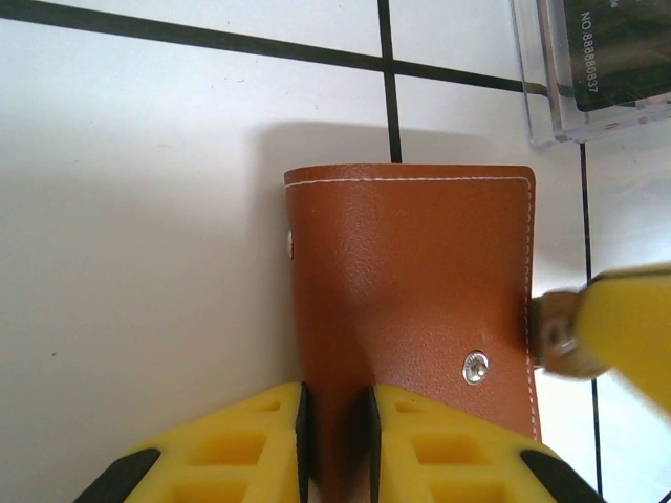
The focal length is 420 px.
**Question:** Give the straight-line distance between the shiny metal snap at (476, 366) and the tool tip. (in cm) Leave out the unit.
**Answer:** 3.6

